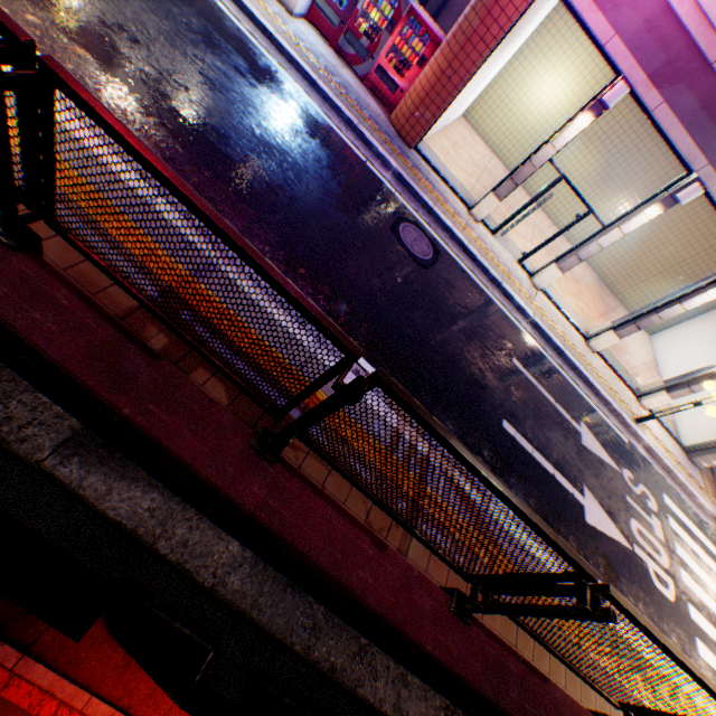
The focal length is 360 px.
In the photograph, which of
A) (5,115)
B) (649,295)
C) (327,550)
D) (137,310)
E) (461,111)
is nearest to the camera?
(5,115)

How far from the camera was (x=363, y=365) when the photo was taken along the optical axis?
18.5ft

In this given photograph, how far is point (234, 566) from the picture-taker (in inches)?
120

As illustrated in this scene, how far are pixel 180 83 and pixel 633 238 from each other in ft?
58.6

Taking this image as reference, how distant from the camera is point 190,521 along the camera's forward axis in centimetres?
300

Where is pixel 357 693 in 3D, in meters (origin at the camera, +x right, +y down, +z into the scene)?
(-0.01, 3.02, 3.22)

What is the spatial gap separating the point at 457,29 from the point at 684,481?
14.6m

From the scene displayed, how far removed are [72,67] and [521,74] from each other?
1537cm

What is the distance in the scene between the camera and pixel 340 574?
275 cm

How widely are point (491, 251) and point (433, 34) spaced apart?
5.62 metres

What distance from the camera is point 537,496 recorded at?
682cm

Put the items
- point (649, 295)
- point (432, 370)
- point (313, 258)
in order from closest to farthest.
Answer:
point (313, 258), point (432, 370), point (649, 295)

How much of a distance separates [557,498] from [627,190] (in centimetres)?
1421

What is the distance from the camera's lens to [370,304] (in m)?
6.43

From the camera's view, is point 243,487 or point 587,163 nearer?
point 243,487

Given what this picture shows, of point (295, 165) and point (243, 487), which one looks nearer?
point (243, 487)

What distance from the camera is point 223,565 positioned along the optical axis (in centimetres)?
300

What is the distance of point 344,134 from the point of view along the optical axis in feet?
28.7

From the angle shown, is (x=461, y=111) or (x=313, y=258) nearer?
(x=313, y=258)

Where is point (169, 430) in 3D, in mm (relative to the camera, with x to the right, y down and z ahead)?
(-1316, 504, 2500)

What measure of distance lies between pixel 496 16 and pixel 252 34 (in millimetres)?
5519

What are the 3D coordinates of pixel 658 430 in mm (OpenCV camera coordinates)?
(10246, 2461, 12211)

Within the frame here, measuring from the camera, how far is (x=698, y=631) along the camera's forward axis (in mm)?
8133
